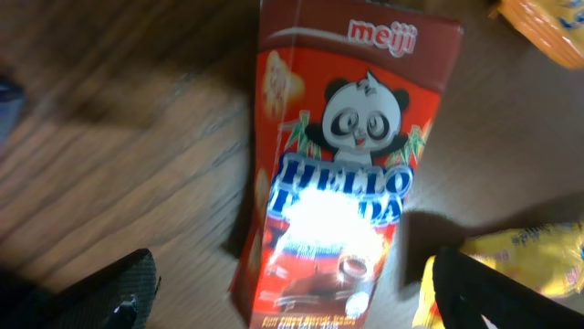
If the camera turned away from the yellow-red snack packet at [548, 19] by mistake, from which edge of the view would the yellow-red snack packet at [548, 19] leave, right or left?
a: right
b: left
a
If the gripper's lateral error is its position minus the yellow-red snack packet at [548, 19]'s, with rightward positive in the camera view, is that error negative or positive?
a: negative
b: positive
a
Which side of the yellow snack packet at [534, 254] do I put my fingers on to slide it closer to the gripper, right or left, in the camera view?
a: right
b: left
a
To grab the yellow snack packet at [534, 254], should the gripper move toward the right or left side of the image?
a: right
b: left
a
